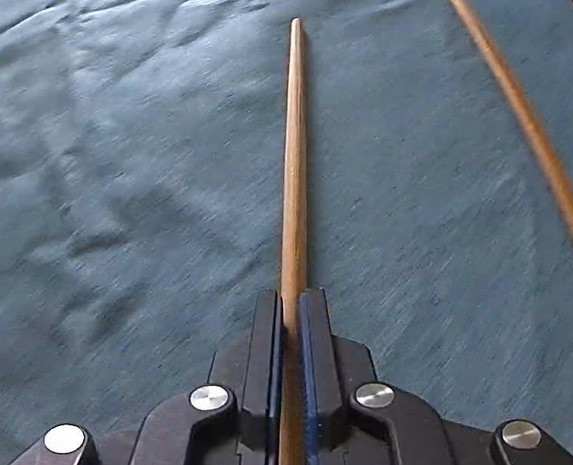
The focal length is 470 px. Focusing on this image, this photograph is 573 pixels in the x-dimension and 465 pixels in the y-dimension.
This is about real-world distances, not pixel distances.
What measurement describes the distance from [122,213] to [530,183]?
5.66 inches

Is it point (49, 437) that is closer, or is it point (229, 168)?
point (49, 437)

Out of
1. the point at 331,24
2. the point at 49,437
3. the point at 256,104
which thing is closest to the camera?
the point at 49,437

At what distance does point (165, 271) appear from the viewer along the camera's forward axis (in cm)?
14.5

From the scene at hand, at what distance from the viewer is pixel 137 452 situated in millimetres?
69

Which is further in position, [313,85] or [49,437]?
[313,85]

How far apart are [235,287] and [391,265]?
48mm

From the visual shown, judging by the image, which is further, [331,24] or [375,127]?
[331,24]

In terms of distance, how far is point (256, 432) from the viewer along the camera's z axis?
0.079 m

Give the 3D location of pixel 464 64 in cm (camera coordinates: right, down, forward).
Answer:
(7.5, -7.0, 17.9)

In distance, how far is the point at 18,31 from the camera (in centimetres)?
21.8

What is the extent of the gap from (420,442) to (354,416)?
1.4 cm

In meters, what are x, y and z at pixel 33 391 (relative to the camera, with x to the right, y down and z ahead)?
(-0.079, 0.052, 0.127)

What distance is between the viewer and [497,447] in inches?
2.65

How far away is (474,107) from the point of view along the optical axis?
167 millimetres

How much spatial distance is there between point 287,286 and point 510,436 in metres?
0.076

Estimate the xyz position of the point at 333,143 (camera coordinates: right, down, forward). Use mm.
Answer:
(17, -31, 164)

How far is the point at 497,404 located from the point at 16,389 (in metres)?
0.145

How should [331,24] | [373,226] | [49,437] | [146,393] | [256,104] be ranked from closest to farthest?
[49,437] → [146,393] → [373,226] → [256,104] → [331,24]

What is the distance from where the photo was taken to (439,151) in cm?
15.9

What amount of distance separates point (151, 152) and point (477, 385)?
0.444 ft

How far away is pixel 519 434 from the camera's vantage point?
0.222 feet

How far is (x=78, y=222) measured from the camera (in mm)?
155
